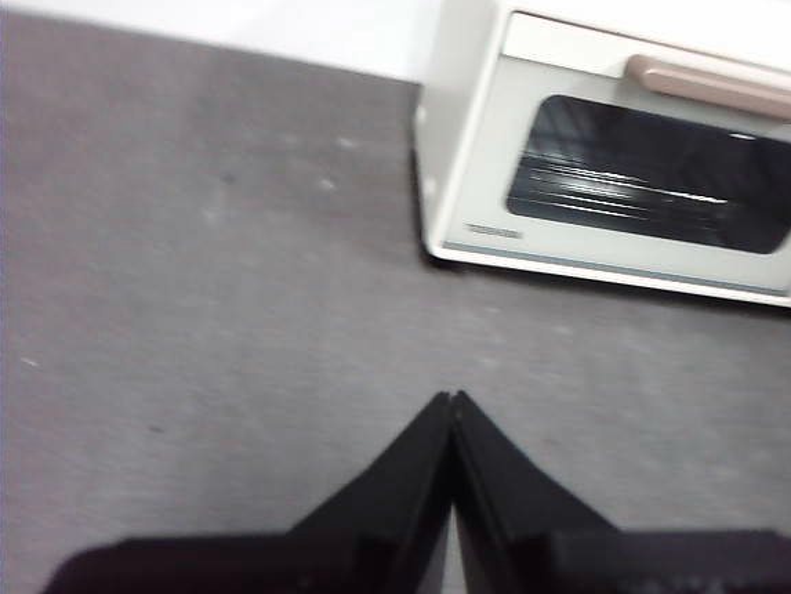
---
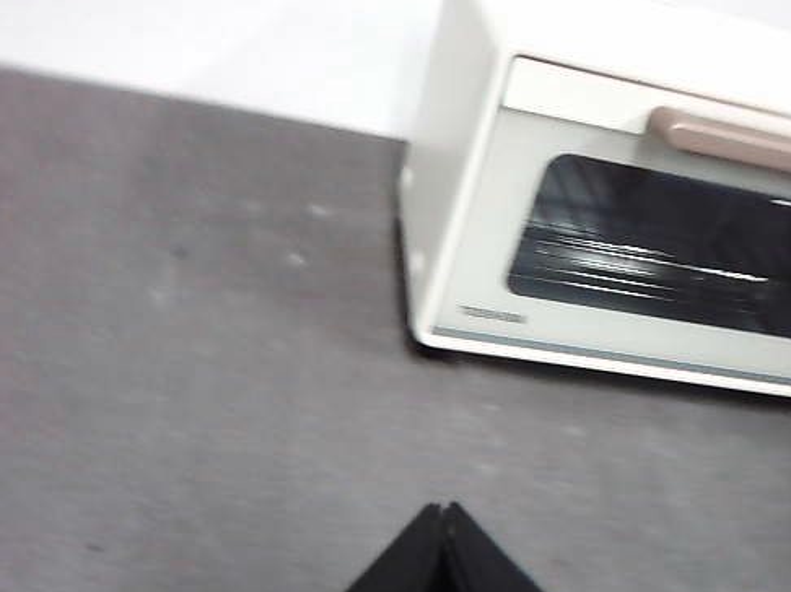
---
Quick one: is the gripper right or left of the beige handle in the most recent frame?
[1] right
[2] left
2
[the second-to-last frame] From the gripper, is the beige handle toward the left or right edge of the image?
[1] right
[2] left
1
